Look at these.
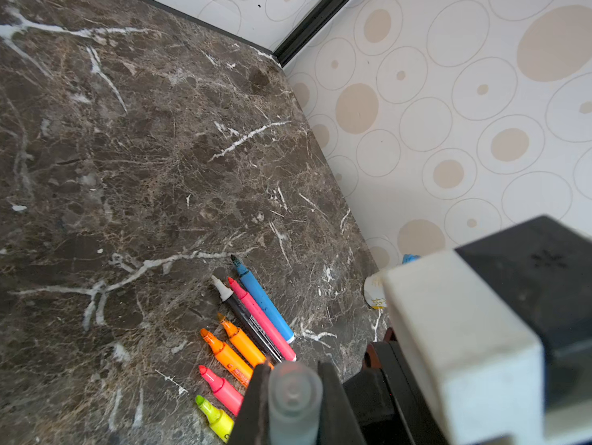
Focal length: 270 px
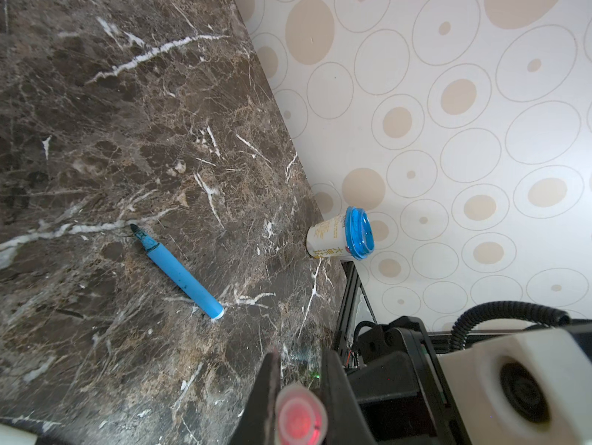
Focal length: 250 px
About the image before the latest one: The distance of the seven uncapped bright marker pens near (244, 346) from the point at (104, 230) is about 6.4 inches.
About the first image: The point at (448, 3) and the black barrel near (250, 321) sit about 25.2 inches from each other.
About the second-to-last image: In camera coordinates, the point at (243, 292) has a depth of 11.7 inches.
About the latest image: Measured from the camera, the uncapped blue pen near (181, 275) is 9.3 inches away.
